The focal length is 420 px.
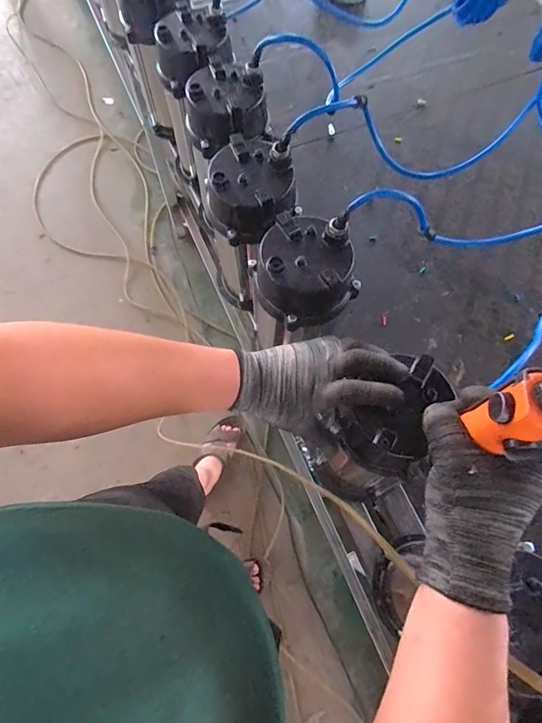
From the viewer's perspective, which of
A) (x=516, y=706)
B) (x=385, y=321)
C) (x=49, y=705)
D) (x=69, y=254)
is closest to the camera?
(x=49, y=705)

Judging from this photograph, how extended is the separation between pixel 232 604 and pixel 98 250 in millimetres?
1679

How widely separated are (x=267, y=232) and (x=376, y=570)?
48.3cm

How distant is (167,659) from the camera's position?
0.257m

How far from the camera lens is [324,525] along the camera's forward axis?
1235 millimetres

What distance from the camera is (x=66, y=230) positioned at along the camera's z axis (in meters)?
1.754

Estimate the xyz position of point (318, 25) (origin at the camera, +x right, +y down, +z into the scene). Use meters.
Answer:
(0.115, -0.807, 1.023)

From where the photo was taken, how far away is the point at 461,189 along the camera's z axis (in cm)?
85.1

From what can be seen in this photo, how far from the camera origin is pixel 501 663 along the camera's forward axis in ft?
0.868

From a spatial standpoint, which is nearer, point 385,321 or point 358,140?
point 385,321

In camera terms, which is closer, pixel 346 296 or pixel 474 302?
pixel 346 296

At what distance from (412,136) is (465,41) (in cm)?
35.8

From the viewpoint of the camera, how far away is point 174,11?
2.154 feet

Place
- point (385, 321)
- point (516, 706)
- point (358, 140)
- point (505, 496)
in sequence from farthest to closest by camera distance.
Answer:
point (358, 140)
point (385, 321)
point (516, 706)
point (505, 496)

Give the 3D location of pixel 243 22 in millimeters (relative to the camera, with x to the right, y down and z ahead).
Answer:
(-63, -789, 989)

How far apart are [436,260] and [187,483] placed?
680 millimetres

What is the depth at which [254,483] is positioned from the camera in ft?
4.605

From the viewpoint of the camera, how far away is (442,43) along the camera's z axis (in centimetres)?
102.3

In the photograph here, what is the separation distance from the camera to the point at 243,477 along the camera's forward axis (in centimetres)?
140.5

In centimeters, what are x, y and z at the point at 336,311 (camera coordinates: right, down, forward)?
(8.1, -6.2, 53.1)

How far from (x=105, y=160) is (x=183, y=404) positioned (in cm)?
184.1

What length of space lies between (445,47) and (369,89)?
253 mm

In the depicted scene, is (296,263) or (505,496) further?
(296,263)
